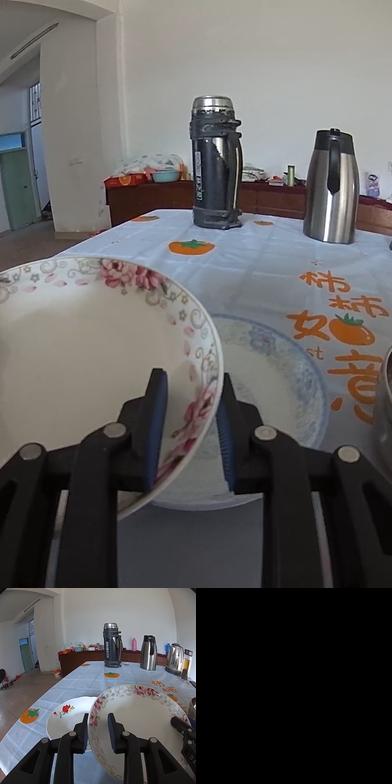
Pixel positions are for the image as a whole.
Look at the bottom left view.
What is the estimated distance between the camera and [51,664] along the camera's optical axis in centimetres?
326.0

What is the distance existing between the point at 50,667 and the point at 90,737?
3.833m

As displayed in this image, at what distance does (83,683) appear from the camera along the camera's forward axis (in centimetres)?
44.0

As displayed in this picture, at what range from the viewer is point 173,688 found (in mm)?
350

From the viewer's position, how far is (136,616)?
1.883m

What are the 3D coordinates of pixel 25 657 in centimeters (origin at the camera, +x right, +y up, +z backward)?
(-448.4, 189.1, -427.7)

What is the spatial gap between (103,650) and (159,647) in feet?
5.437

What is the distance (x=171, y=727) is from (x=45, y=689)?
2605 millimetres

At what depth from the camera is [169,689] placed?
0.339 m

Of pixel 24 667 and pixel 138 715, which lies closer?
pixel 138 715

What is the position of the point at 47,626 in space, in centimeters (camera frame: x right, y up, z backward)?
(-189.6, 225.4, -258.2)

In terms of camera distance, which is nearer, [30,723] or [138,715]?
[138,715]

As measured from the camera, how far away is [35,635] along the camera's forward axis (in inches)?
112.11

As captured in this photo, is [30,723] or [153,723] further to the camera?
[30,723]

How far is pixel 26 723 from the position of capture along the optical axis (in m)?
0.213

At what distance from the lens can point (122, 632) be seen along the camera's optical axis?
2.231 meters

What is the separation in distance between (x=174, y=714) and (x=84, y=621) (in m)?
3.059
